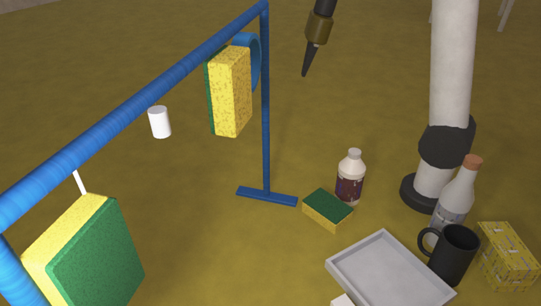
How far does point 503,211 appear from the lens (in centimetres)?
84.7

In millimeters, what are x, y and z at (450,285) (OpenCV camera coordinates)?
(354, 262, 676)

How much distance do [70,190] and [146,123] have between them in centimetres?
35.1

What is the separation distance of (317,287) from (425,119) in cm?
78.5

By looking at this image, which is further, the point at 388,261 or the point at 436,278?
the point at 388,261

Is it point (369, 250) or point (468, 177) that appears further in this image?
point (369, 250)

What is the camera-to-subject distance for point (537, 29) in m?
2.03

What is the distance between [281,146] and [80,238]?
0.86 m

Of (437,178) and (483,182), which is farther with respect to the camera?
(483,182)

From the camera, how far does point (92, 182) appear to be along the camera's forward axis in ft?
3.09

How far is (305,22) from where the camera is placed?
84.58 inches

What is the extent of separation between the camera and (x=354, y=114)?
1231 millimetres

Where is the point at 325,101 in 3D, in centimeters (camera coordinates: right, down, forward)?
(21.1, -19.6, 130.9)

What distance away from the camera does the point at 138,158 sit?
102.6 centimetres

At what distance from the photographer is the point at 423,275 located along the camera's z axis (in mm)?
698

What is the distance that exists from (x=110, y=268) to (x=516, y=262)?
2.304ft

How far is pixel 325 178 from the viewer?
0.95 m

